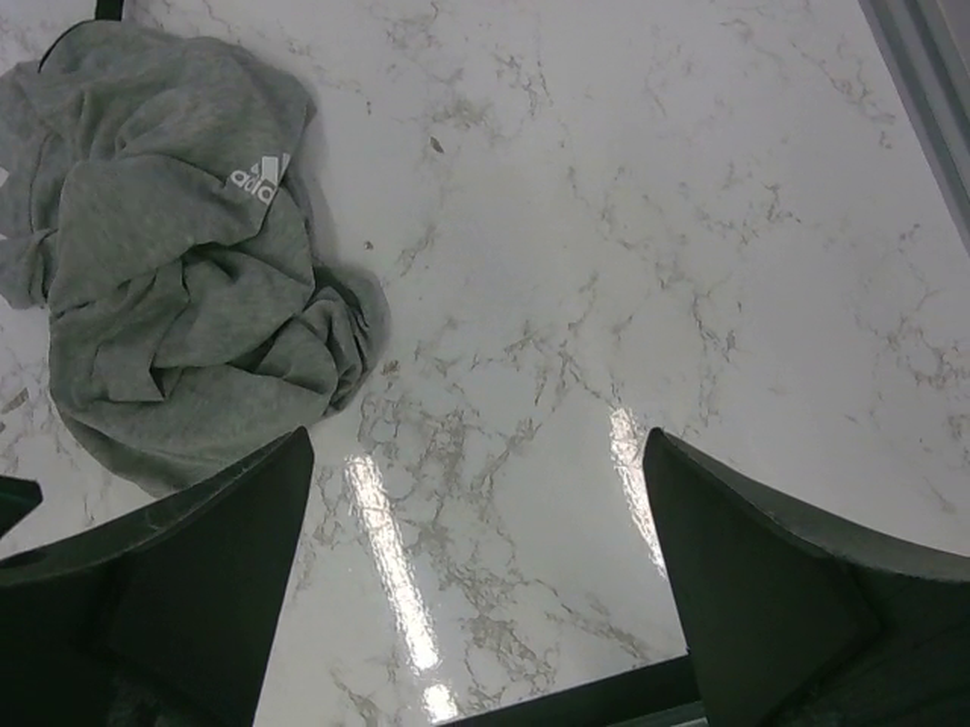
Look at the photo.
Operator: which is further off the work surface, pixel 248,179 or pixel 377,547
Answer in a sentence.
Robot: Pixel 248,179 is higher.
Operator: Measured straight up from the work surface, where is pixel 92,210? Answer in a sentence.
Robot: It's 0.093 m up.
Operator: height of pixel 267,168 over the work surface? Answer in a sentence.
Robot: Its height is 0.037 m.
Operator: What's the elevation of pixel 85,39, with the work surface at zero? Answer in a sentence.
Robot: Its height is 0.019 m.
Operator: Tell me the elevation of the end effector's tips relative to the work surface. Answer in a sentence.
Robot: I'd estimate 0.231 m.
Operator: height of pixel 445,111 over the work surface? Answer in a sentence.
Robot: It's 0.000 m up.
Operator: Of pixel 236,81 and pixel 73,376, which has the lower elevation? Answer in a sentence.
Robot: Pixel 236,81 is lower.
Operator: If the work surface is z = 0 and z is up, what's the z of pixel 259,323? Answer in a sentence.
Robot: It's 0.048 m up.
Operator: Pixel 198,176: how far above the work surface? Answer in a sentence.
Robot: It's 0.056 m up.
